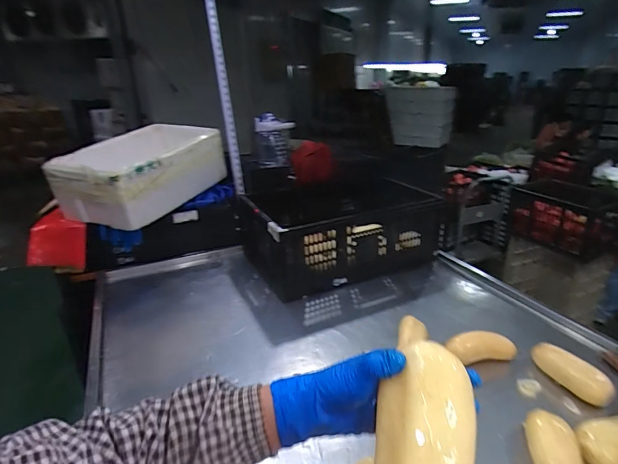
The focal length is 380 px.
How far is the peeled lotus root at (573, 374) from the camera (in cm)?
82.8
